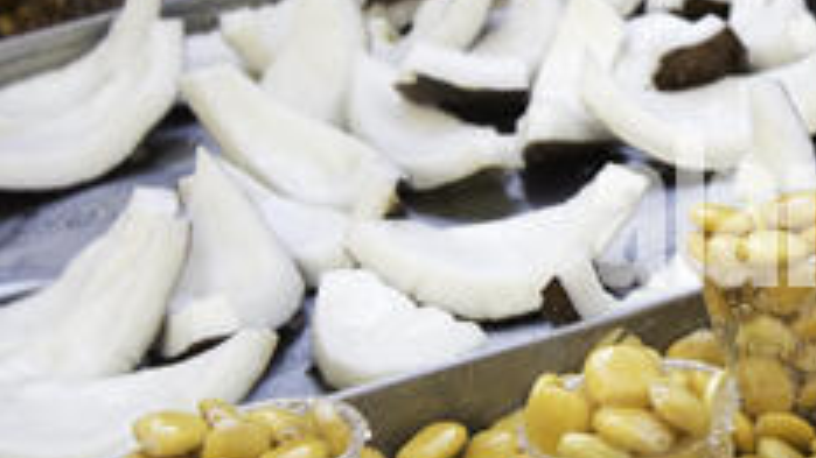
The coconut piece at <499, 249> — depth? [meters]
roughly 1.157 m

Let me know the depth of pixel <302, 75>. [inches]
roughly 53.0 in

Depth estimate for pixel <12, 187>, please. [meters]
roughly 1.317 m

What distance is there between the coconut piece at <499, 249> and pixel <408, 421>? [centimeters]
roughly 14.0 cm

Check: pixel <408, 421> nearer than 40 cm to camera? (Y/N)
N

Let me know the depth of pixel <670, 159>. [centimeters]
roughly 122.5 cm

